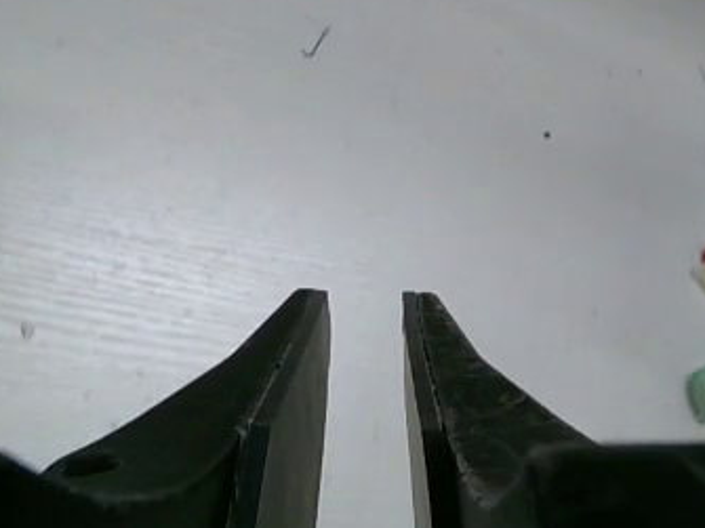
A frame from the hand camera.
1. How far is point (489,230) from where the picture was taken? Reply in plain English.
Point (489,230) lies at roughly 38.0 centimetres from the camera.
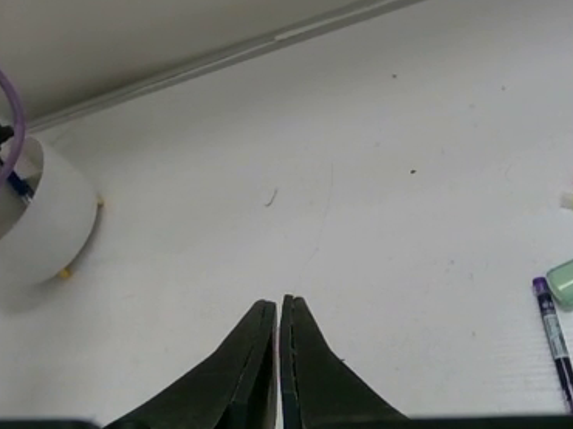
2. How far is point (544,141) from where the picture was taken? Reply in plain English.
Point (544,141) lies at roughly 46.7 centimetres from the camera.
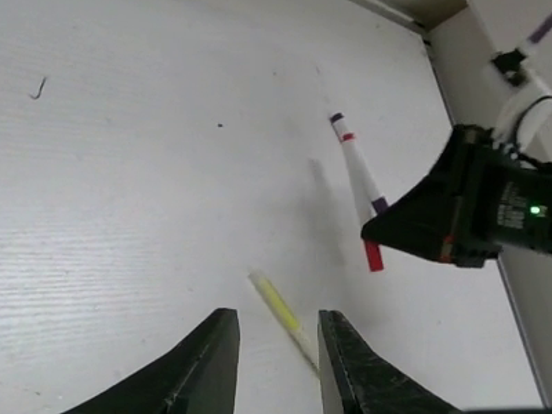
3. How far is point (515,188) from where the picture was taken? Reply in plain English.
Point (515,188) lies at roughly 35.1 centimetres from the camera.
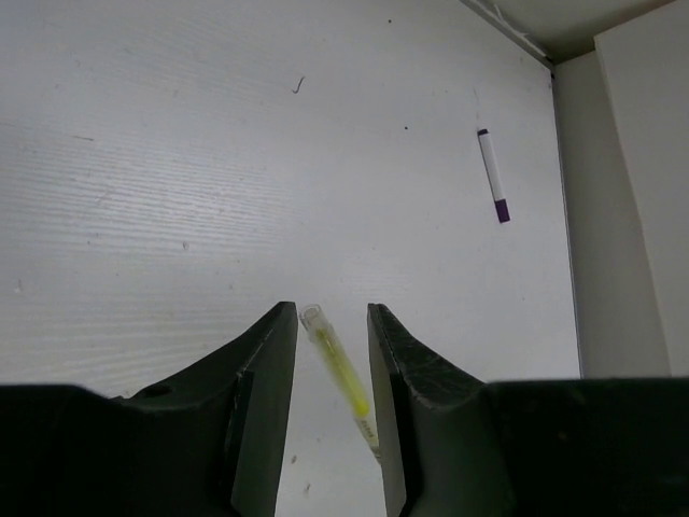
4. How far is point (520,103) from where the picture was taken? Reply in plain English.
Point (520,103) lies at roughly 63.2 centimetres from the camera.
